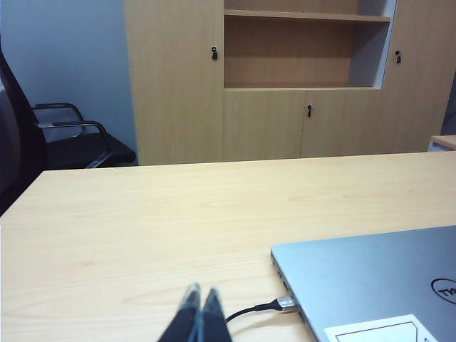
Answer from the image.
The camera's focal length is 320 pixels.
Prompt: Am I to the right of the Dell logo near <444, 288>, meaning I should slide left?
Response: no

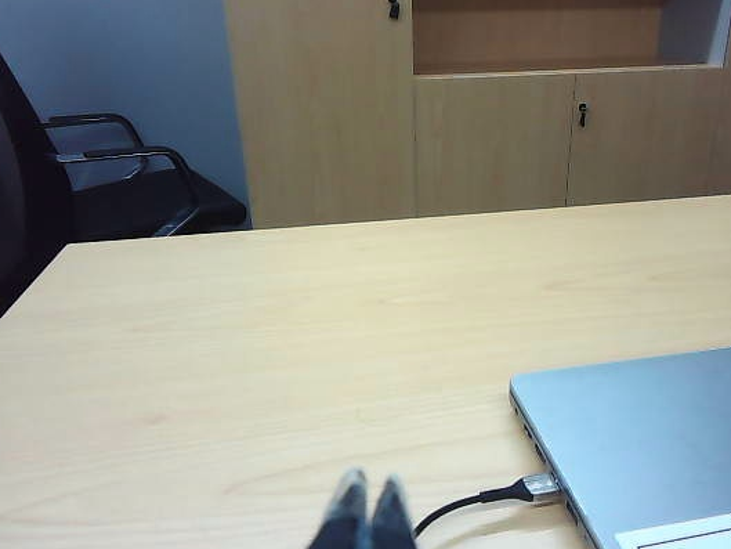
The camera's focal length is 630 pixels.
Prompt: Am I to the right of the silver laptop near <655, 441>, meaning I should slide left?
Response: no

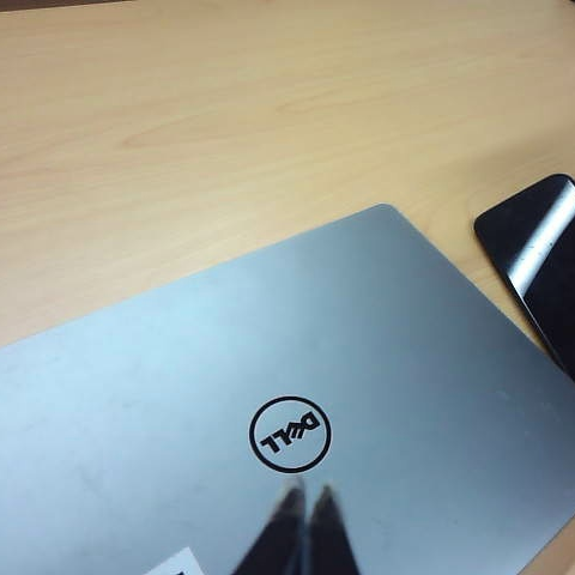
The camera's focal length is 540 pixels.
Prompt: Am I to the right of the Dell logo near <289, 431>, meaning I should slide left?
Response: yes

